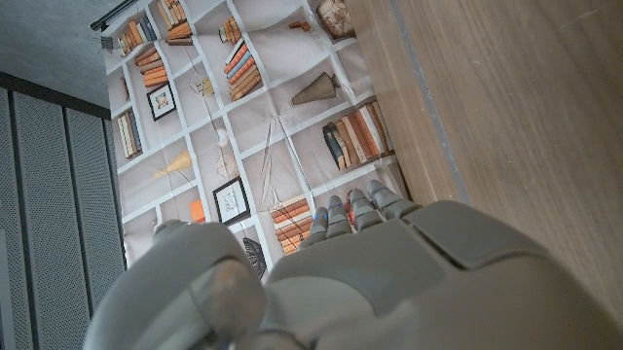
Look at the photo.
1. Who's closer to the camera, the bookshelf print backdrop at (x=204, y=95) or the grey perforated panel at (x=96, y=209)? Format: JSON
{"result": "bookshelf print backdrop"}
